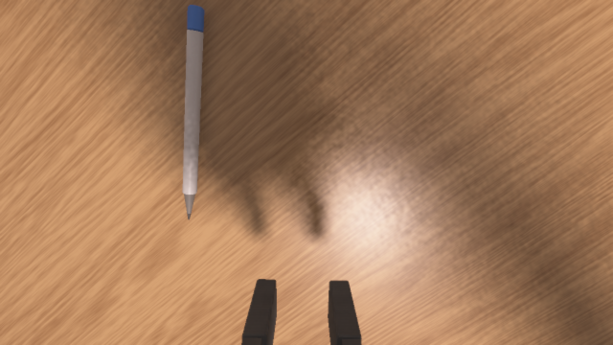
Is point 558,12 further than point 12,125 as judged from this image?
No

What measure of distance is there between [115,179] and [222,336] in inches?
5.50

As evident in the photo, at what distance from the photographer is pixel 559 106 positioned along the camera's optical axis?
18.1 centimetres

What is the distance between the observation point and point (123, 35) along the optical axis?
0.588 ft

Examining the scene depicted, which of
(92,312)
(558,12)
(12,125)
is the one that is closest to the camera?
(558,12)

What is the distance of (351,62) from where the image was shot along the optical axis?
0.586 ft

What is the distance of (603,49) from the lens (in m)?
0.172

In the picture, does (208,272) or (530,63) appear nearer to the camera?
(530,63)

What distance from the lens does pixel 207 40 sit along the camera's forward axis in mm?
178

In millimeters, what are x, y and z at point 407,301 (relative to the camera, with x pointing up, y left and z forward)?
(-93, -73, 218)

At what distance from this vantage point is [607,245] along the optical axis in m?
0.202

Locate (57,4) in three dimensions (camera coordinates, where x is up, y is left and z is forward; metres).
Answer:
(0.097, 0.144, 0.176)

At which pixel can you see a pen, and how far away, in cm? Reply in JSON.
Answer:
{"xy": [192, 103], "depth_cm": 17.9}

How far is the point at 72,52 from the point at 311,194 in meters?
0.169

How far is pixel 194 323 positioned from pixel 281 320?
0.066 meters

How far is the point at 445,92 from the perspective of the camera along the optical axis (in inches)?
7.12

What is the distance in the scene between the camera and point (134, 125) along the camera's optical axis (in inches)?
7.58

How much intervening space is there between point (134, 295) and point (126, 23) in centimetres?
18.6
